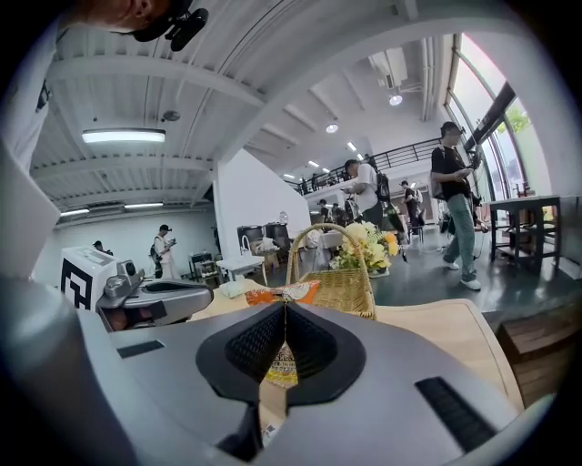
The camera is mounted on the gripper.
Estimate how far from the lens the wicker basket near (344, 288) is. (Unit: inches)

11.4 in

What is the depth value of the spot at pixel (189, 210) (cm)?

412.2 cm

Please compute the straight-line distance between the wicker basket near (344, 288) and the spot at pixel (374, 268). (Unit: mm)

118 mm

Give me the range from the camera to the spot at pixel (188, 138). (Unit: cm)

165.9 cm

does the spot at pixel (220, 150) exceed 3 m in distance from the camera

no

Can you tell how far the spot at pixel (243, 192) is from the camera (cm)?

310.0 cm

